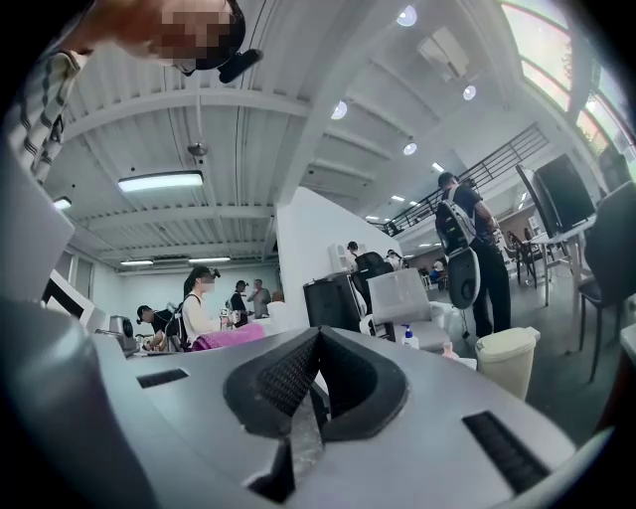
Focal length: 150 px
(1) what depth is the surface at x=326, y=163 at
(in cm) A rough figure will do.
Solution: 537 cm
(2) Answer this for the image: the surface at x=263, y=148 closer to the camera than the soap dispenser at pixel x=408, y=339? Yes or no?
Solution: No
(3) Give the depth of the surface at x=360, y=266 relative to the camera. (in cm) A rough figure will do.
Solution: 150 cm
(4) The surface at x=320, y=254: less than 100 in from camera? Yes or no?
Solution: No
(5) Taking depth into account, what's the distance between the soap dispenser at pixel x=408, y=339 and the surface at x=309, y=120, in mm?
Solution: 1764 mm
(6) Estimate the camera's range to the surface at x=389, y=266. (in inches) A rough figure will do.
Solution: 51 in
